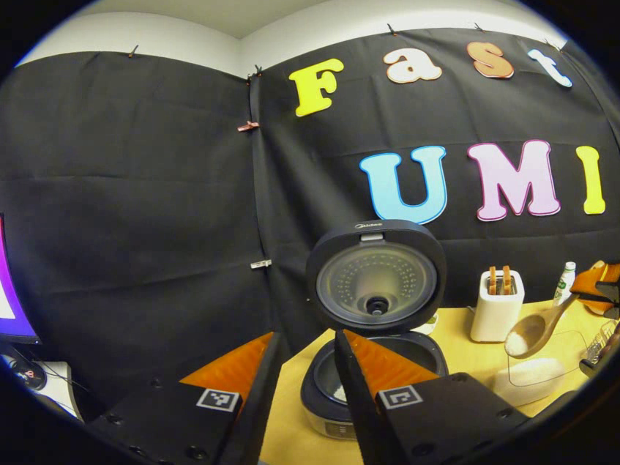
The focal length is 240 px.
Please tell me the depth of the surface at [293, 370] as seen from the camera. Use inches.
=> 21.1 in
Now find how far the surface at [249, 75] is from the surface at [226, 118]. Use inches.
=> 17.9 in
Tell me whether the surface at [116, 284] is closer to the camera than the surface at [249, 75]. Answer yes or no.
=> yes
